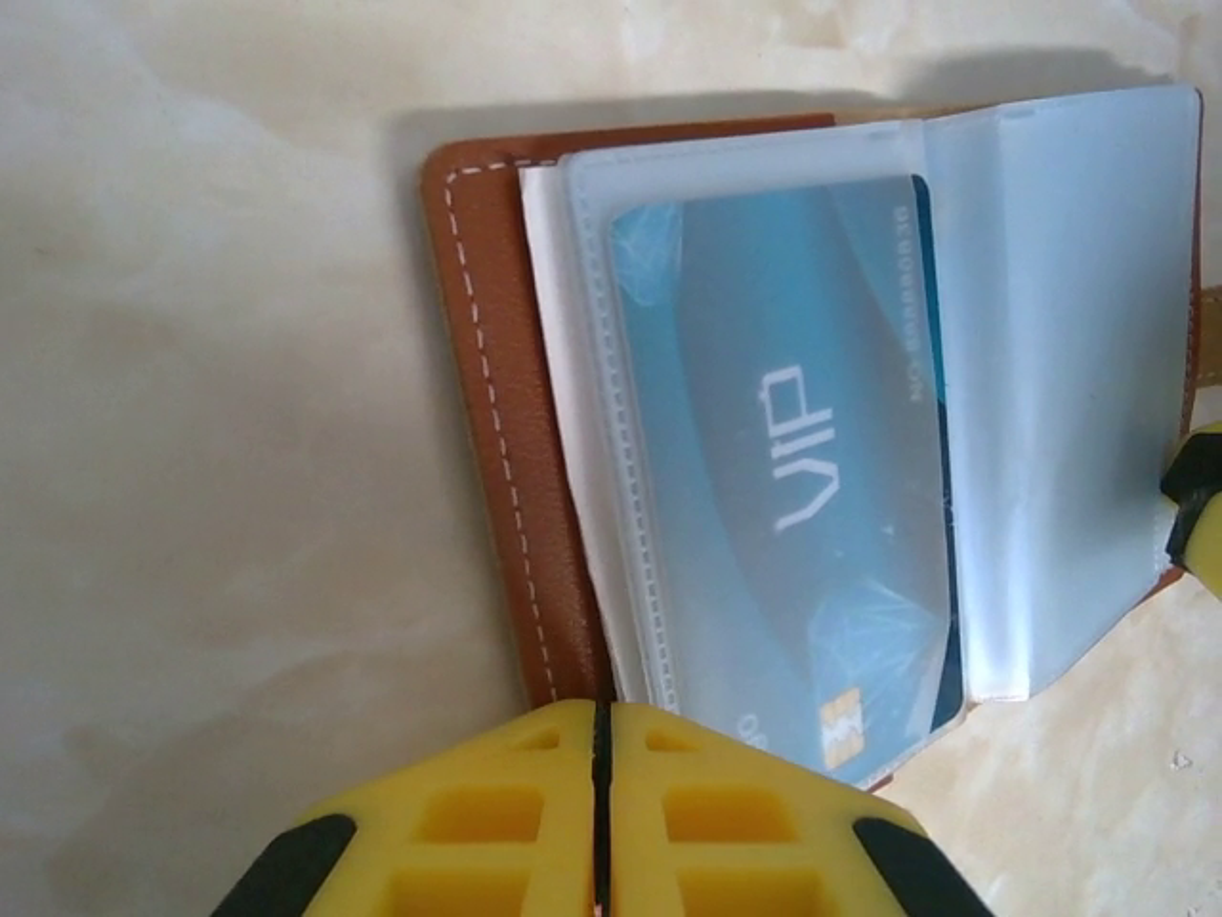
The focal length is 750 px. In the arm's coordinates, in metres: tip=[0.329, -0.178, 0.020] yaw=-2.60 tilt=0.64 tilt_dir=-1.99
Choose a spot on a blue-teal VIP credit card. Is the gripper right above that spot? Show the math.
Blue-teal VIP credit card: at (783, 386)
Where the gripper would land: (578, 719)
Error right in the picture ≈ 0.021 m
Error up in the picture ≈ 0.043 m
Picture right, in the arm's axes = (cos(yaw), sin(yaw)) = (cos(-2.60), sin(-2.60)) = (-0.857, -0.516)
Picture up, in the arm's axes = (-sin(yaw), cos(yaw)) = (0.516, -0.857)
Move = error right × picture right + error up × picture up = 0.021 × (-0.857, -0.516) + 0.043 × (0.516, -0.857) = (0.004, -0.048) m
Goal = tip + move = (0.329, -0.178) + (0.004, -0.048) = (0.333, -0.226) m
Length of the move = √(0.004² + (-0.048)²) = 0.048 m
Lined up (within 0.02 m)? 0.048 ≥ 0.02, so no
